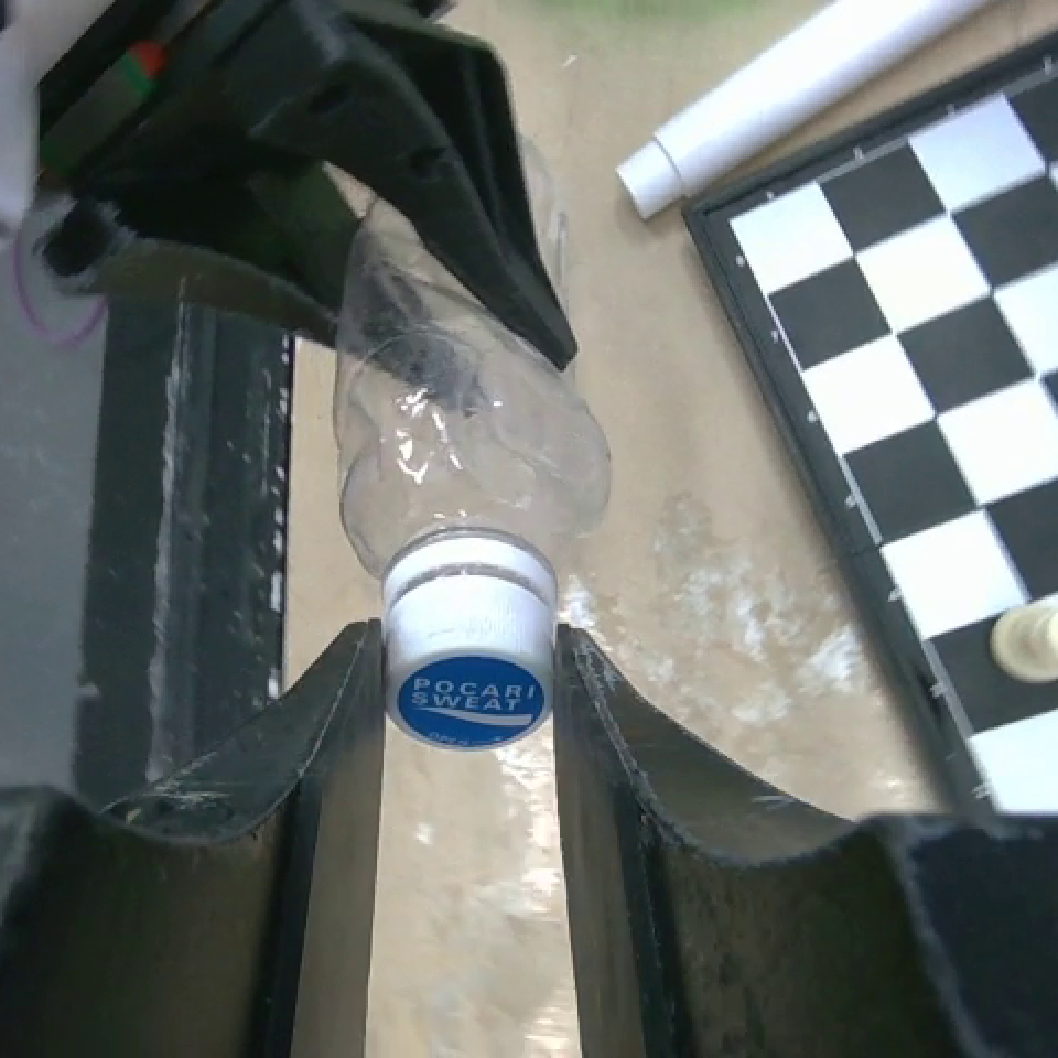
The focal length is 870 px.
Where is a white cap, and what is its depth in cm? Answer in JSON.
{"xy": [470, 596], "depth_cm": 14.0}
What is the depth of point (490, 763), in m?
0.361
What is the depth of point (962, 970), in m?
0.030
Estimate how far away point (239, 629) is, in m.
0.409
